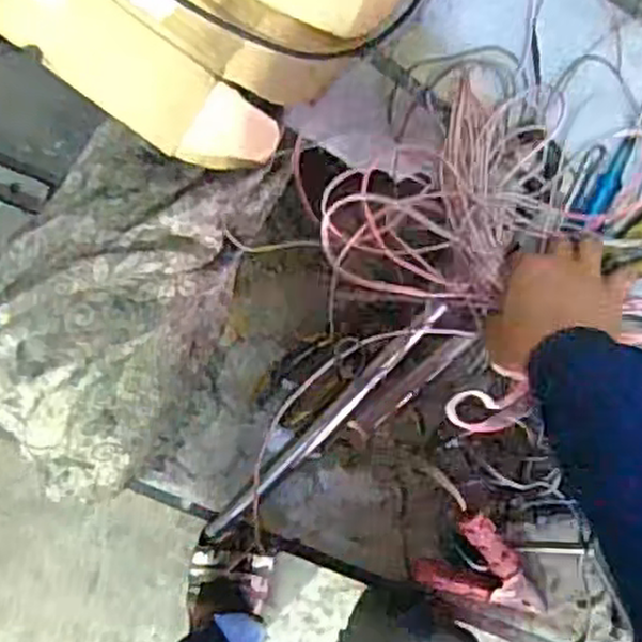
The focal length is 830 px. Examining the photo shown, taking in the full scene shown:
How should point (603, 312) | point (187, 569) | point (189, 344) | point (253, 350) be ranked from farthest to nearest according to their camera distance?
point (187, 569) > point (253, 350) > point (189, 344) > point (603, 312)

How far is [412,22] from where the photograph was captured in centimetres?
67.3

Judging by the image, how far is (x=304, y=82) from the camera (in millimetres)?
650

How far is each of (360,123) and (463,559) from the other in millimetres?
364

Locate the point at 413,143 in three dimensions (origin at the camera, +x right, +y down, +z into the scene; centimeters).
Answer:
(7.5, -14.2, 66.7)

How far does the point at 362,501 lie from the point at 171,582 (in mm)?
661

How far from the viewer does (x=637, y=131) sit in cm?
70.0

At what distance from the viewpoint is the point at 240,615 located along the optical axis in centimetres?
118.8

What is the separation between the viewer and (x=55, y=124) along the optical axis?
72.6 cm

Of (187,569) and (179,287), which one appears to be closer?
(179,287)

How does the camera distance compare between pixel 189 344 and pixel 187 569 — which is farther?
pixel 187 569

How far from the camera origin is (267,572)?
1.231 m

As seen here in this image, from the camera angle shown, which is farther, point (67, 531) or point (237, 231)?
point (67, 531)

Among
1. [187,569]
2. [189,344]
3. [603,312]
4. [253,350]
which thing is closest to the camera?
[603,312]

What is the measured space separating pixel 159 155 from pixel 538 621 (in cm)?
50.6

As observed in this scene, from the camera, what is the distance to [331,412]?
709mm

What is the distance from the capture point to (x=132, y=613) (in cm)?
127.3

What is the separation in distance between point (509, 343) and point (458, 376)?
0.147m

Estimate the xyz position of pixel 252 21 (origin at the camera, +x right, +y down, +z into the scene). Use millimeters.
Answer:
(-49, -220, 622)

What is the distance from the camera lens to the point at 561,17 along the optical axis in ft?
2.305

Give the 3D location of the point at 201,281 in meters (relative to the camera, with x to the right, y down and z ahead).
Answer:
(-0.091, -0.030, 0.644)

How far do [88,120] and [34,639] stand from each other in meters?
0.890

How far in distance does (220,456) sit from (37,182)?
11.37 inches
